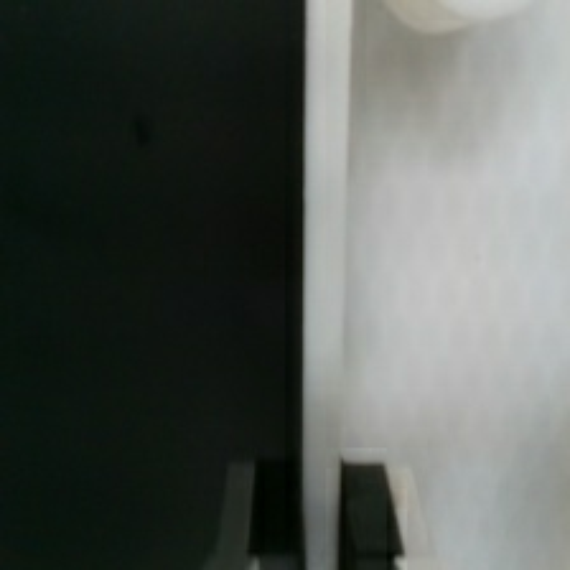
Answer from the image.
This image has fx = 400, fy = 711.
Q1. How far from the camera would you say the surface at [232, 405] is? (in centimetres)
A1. It's roughly 10.3 centimetres from the lens.

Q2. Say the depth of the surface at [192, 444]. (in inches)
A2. Roughly 4.1 inches from the viewpoint.

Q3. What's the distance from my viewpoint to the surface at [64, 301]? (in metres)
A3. Estimated at 0.100 metres.

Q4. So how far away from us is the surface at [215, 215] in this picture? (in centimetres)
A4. 9.5 centimetres, roughly.

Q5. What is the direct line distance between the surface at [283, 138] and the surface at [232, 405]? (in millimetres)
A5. I'd say 40 millimetres.

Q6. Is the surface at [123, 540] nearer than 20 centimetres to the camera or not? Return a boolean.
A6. True

